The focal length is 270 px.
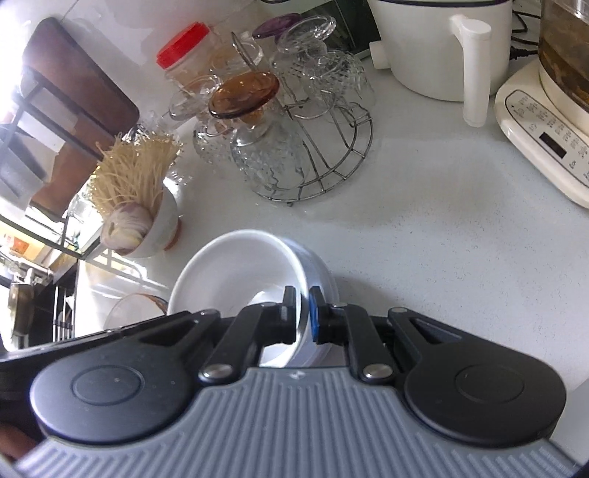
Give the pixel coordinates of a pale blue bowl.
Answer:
(320, 279)

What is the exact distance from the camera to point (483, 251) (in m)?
0.19

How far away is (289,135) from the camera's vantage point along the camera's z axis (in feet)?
0.74

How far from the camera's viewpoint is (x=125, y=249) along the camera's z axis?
0.29 m

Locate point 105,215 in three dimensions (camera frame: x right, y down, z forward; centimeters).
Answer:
(-27.0, -1.8, 31.1)

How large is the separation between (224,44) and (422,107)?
28.9 cm

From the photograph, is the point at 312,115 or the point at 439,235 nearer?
the point at 439,235

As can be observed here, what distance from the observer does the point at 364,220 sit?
0.833 ft

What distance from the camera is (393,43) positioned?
238 mm

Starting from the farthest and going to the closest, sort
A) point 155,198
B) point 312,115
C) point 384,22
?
point 312,115 > point 155,198 > point 384,22

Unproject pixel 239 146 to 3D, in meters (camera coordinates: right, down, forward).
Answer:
(-0.053, -0.073, 0.233)

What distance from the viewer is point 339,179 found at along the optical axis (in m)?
0.28

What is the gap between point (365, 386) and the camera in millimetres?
51

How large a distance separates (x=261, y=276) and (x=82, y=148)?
1.169 ft

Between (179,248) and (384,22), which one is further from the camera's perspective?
(179,248)

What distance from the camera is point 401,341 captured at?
0.07 metres

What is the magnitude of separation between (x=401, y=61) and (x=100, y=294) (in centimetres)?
60.2
